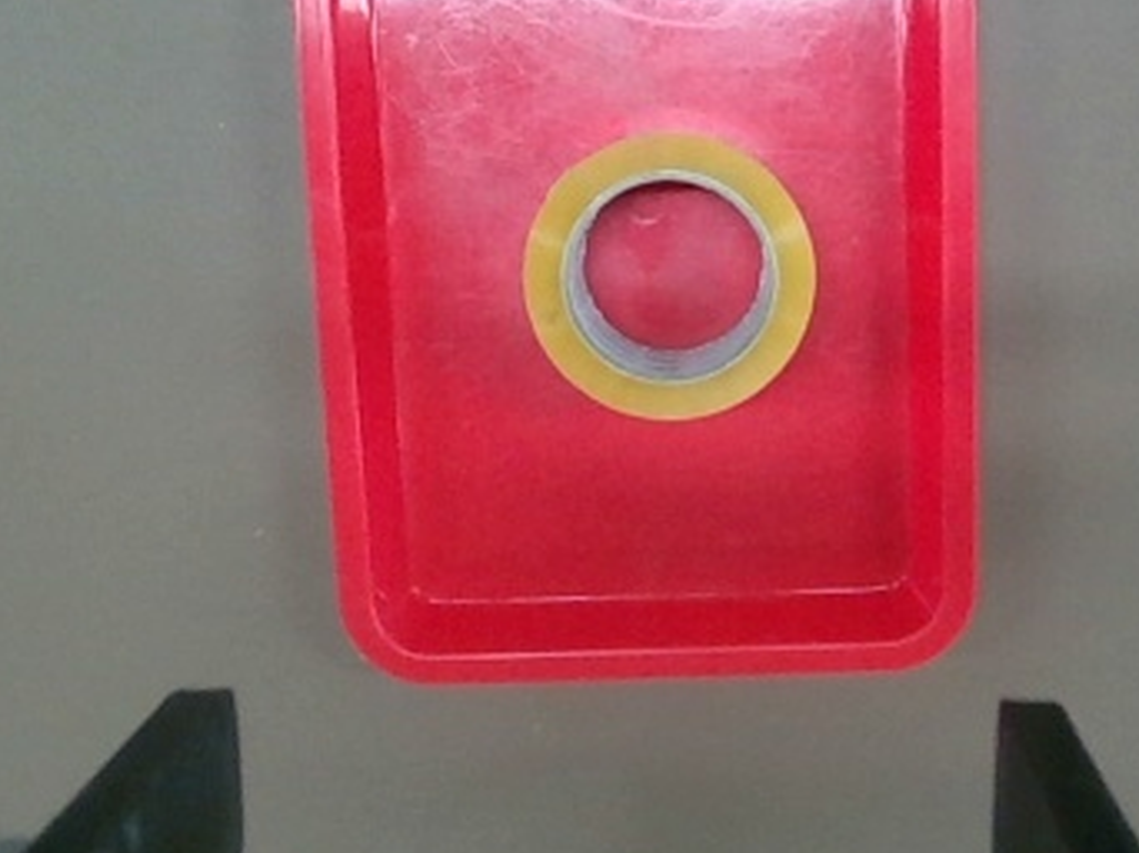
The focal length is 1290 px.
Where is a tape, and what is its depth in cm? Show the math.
Position in the image: (790, 281)
Edges: (527, 278), (814, 278)
Size in pixels = 814 - 527 = 287 px
Physical size: about 11.0 cm
Distance from the camera = focal length * physical size / size in pixels = 1290 * 11.0 / 287 = 49.4 cm
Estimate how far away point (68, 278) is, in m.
0.544
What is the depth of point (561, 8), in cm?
52.8
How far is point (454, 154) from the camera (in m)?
0.537
